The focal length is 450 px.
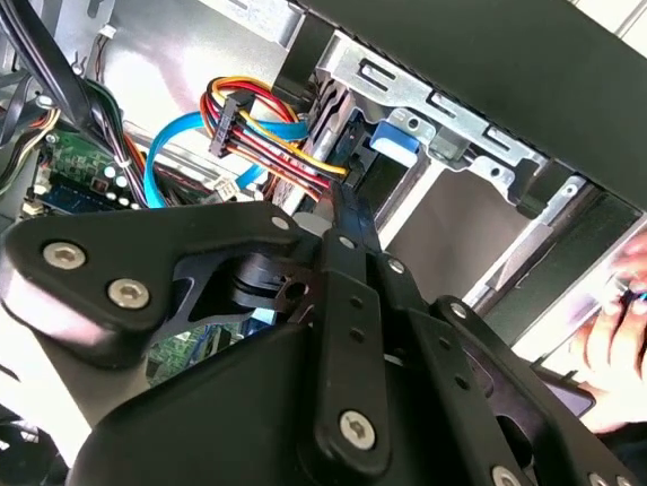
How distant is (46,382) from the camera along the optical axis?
6.5cm

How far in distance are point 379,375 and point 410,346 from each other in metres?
0.021

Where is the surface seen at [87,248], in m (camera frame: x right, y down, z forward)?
(-0.040, 0.001, 0.074)

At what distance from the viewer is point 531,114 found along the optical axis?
0.448 feet

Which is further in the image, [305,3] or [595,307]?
[595,307]

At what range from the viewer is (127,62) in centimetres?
28.8

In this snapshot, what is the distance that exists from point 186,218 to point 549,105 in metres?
0.111

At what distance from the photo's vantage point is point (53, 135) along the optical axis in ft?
0.962

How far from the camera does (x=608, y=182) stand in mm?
148

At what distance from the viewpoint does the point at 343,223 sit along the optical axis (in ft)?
0.447

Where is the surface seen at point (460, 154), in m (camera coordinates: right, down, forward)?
(0.049, -0.032, 0.162)

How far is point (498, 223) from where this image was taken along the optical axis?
0.683 feet

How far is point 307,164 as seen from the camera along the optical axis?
160 millimetres

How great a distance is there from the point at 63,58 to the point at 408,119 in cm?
13.8

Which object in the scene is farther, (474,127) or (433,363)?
(474,127)

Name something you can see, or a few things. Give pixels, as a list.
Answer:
- SATA cables [258,130]

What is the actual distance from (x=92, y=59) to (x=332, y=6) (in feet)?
0.743

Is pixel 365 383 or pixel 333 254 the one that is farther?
pixel 333 254
